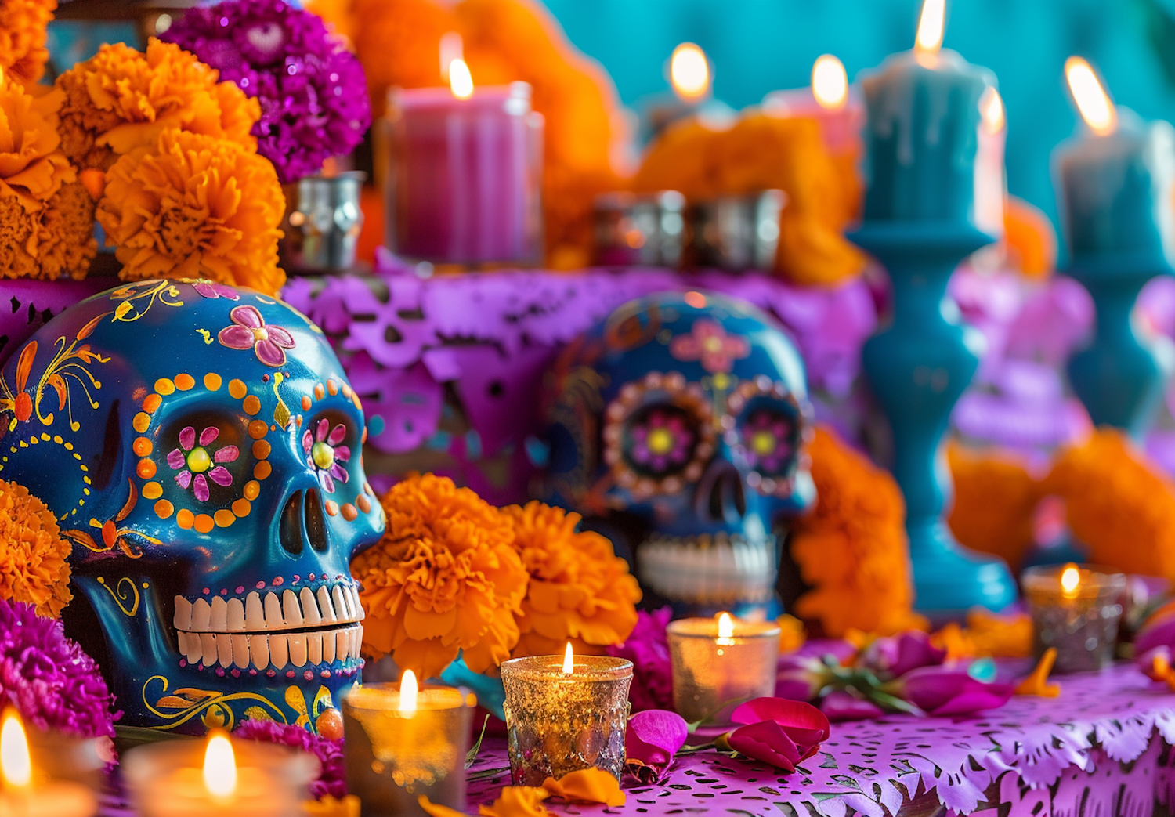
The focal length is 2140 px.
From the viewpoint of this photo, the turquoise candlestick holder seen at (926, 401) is 1.145 m away.
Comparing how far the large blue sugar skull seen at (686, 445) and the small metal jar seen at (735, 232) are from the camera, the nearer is the large blue sugar skull.
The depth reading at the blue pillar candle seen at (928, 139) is 1.133 m.
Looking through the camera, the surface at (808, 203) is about 1.192 m away.
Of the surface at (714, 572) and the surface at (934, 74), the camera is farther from the surface at (934, 74).
